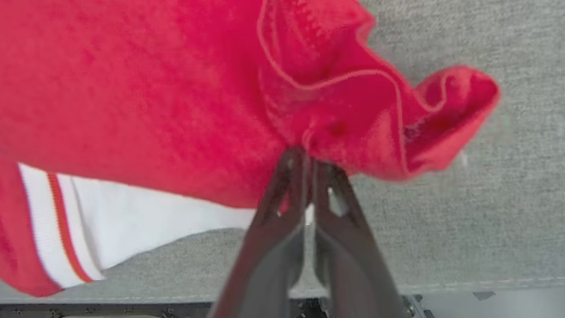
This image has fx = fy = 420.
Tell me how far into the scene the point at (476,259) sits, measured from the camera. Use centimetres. about 14.0 cm
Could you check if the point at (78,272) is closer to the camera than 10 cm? no
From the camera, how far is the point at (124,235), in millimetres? about 140 mm
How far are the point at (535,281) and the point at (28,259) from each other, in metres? about 0.167 m
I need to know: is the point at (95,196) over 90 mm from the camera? yes
